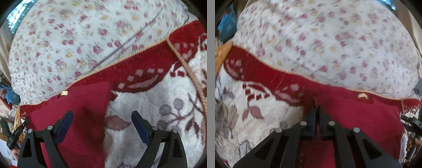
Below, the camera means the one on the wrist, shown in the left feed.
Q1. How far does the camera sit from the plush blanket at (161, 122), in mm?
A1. 99 mm.

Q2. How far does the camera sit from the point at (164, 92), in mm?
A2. 125 mm.

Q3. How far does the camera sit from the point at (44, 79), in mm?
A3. 316 mm.

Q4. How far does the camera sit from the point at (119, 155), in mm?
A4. 101 mm.

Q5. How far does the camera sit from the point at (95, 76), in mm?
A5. 267 mm.

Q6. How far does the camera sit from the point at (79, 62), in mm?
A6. 260 mm.

